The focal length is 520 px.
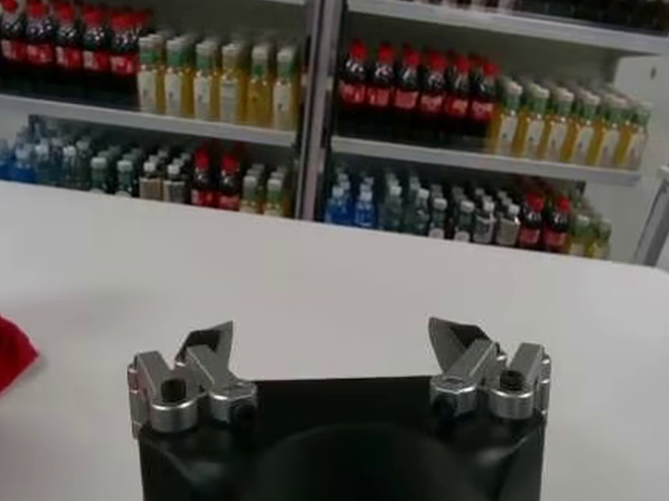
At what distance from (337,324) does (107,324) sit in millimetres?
193

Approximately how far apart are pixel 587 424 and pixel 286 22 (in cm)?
151.4

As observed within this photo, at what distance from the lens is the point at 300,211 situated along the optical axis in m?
1.418

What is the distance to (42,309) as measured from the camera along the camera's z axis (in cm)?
43.2

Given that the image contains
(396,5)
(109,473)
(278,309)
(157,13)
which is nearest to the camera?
(109,473)

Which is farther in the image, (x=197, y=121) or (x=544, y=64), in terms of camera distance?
(x=544, y=64)

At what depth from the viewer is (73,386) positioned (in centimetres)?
35.6

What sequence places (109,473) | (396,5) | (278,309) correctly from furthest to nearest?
(396,5) → (278,309) → (109,473)

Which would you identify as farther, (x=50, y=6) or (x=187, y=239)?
(x=50, y=6)

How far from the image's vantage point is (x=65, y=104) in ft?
4.460

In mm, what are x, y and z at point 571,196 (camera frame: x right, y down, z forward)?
(763, -174, 1633)

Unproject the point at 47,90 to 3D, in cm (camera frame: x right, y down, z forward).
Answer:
(-77.3, -43.0, 139.5)

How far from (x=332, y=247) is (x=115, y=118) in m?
1.032

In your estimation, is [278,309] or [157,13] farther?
[157,13]

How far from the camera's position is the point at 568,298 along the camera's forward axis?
1.836 ft

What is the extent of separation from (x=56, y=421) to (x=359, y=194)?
1259mm

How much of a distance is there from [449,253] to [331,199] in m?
0.887

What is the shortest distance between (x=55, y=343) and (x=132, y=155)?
1.250 metres

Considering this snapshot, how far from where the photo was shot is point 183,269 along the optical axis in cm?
51.8

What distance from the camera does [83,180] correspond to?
1.480 metres

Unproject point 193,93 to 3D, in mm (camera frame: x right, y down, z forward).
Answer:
(-380, -422, 1394)

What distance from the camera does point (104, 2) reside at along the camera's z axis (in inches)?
61.72

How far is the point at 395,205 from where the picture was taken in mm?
1473
